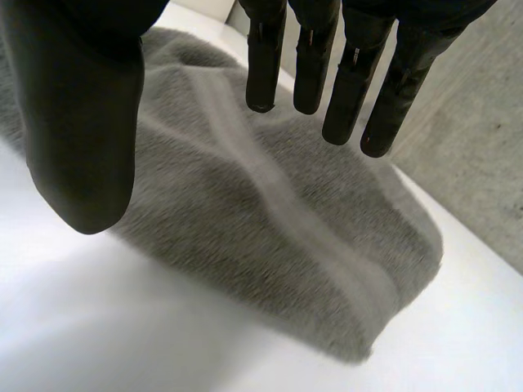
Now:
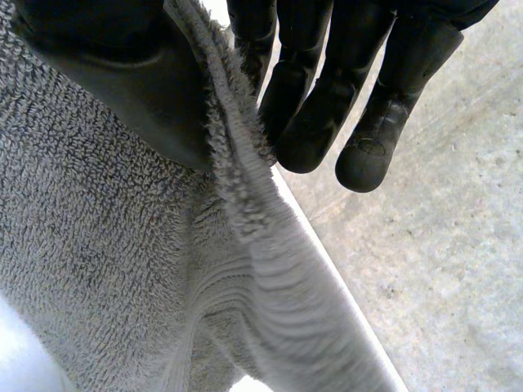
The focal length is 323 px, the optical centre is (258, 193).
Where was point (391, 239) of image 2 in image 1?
[504, 148]
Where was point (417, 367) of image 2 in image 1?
out of view
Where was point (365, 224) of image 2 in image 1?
[463, 141]
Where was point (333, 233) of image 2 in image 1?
[424, 164]
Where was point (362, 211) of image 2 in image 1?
[455, 127]
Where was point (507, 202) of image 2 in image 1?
out of view
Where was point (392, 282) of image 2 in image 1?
[518, 197]
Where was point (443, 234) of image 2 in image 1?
out of view
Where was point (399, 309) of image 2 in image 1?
out of view
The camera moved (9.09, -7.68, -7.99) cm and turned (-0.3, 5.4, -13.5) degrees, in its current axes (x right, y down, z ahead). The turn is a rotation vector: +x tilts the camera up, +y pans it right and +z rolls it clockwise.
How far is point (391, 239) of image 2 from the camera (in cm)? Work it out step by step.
Same point in image 1: (504, 148)
Lens distortion: small
Corrected for the turn = (504, 148) rotated by (0.3, -5.4, 13.5) degrees = (463, 201)
Shift in x = 463 - 391 = 72 px
Pixels from centre = 463 - 258 = 205 px
Depth = (focal length * move right - pixels from centre * move ahead) / shift = (323 * 9.09 - 205 * (-7.99)) / 72 = (2936.07 - (-1637.95)) / 72 = 4574.02 / 72 = 63.5 cm
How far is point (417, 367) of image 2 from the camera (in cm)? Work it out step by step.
Same point in image 1: out of view, so can't triangulate
Estimated depth ≈ 58.8 cm
